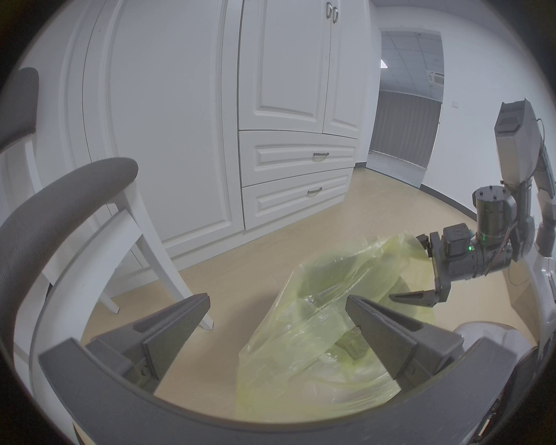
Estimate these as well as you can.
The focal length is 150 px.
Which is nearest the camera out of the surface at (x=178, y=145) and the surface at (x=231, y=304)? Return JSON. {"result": "surface at (x=178, y=145)"}
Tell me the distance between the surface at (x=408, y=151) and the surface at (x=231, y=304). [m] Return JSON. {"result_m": 6.906}
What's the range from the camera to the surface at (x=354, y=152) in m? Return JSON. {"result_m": 0.826}
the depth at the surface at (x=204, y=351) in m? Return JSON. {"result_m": 0.294}
